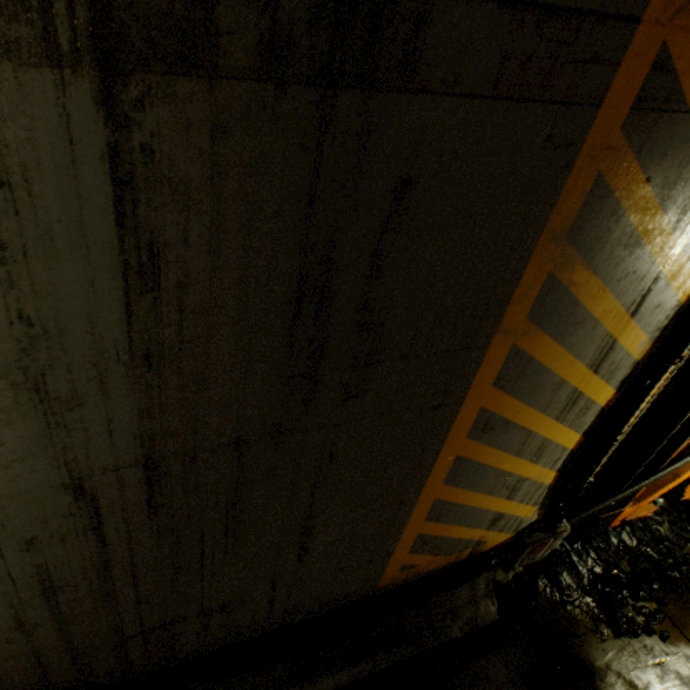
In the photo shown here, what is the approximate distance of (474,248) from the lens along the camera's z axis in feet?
8.20

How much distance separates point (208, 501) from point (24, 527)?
88cm

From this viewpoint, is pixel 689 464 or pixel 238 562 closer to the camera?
pixel 238 562

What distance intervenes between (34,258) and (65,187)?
254mm

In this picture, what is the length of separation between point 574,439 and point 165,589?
3.31 m

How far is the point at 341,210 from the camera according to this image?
206cm

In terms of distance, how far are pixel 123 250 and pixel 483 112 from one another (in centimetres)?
138

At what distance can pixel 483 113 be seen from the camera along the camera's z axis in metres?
2.09

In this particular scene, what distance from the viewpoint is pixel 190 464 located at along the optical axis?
2.53m

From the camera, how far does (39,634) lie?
9.31ft

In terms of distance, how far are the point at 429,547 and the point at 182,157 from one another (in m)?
3.87

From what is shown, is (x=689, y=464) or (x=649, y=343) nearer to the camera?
(x=649, y=343)

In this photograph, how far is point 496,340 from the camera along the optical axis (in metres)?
3.01

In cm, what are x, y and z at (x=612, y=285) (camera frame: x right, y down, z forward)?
(152, -32, 318)

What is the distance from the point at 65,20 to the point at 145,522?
2168 mm

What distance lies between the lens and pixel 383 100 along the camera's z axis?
6.19 ft

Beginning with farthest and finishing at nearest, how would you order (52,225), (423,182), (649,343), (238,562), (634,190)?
(649,343)
(238,562)
(634,190)
(423,182)
(52,225)

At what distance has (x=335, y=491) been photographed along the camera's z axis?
326 centimetres

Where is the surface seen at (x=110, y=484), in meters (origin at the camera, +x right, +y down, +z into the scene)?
(-1.10, 0.66, 2.38)

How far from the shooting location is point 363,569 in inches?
165

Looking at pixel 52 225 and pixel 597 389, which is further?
pixel 597 389

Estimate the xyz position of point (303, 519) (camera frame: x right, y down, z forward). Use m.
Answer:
(-0.27, 1.13, 3.31)

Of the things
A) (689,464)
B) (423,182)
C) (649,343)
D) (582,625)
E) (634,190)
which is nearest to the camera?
(423,182)
